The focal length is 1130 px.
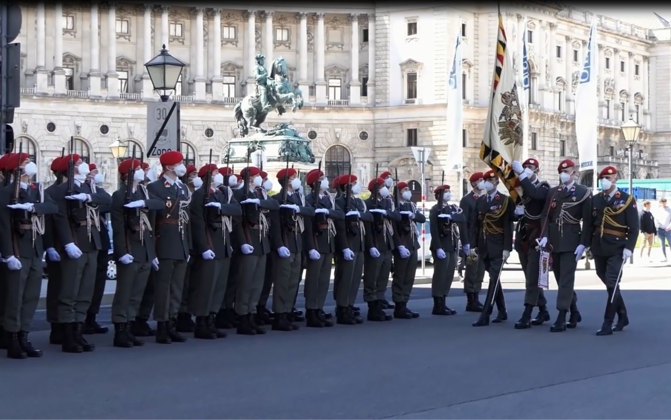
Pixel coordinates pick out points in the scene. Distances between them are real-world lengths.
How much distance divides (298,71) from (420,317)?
192 feet

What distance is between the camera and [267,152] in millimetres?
35250

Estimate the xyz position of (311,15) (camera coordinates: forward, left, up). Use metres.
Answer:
(72.75, 1.56, 12.53)

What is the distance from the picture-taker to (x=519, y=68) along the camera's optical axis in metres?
69.8

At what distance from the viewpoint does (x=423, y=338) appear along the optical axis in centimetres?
1166

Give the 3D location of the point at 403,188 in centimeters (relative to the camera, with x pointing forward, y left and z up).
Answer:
(1454, -88, 28)

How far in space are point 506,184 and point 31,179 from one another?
5.45m

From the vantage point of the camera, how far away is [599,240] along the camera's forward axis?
1219 centimetres

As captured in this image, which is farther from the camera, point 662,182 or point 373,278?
point 662,182

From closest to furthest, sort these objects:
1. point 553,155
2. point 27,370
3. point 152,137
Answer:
point 27,370 < point 152,137 < point 553,155

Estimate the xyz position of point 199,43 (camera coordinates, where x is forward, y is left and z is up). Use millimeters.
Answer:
(69938, 8416, 10271)

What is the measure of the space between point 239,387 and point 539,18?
69.3 meters

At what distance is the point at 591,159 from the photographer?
3106cm

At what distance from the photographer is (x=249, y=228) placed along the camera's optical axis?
40.7 feet

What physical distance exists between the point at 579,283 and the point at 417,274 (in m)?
4.24

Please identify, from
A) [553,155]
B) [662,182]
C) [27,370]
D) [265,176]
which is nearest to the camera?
[27,370]

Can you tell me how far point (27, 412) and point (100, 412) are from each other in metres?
0.46

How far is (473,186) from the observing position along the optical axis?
14.5 m

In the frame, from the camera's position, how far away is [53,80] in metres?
66.6

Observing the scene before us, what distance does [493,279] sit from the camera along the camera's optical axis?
13305 millimetres

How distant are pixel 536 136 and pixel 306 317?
207ft

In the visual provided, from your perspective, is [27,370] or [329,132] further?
[329,132]

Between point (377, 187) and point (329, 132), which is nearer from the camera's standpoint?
point (377, 187)
